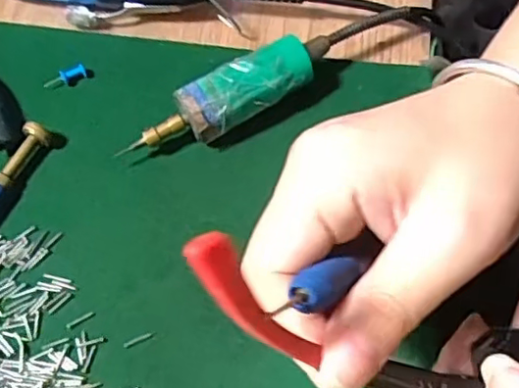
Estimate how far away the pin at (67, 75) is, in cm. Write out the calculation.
Edges: (44, 87), (89, 69)
True size ≈ 2.6 cm
Size in pixels = √((89 - 44)² + (87 - 69)²) = 48 px
Focal length ≈ 620 px
Distance from the camera = focal length · true size / size in pixels = 620 · 2.6 / 48 = 33.6 cm
